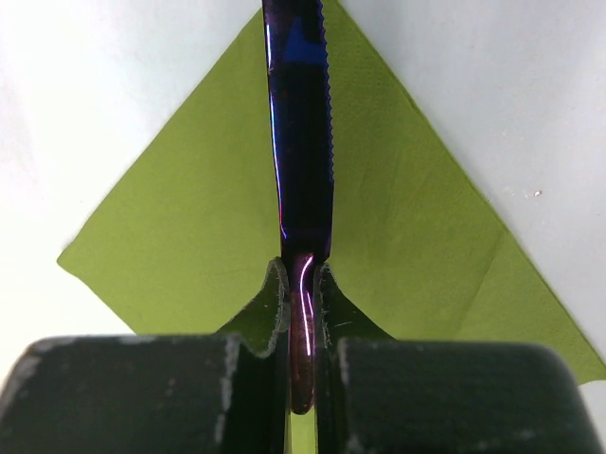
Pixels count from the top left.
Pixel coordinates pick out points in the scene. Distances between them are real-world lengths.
**Question:** Measure how far pixel 512,241 and pixel 467,204 are from each other. Roughly is fine. Tell me briefly.
**Answer:** Just about 2 cm.

**Question:** In this picture, how far from the camera is pixel 485,16? Roughly is fine. Tell me briefly.
**Answer:** I'd estimate 11 cm.

**Question:** the depth at pixel 512,241? Roughly is fine. Tell me briefly.
**Answer:** 14 cm.

